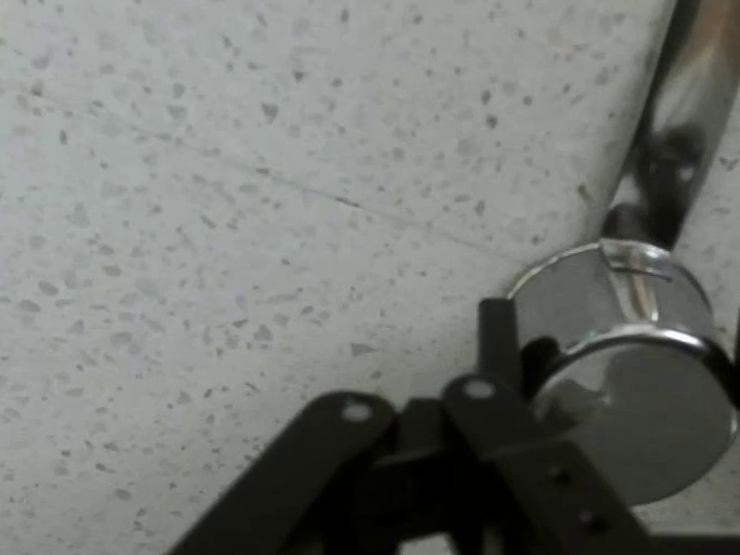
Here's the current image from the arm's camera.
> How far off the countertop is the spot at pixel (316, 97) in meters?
Roughly 0.00 m.
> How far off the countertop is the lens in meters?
Roughly 0.17 m.
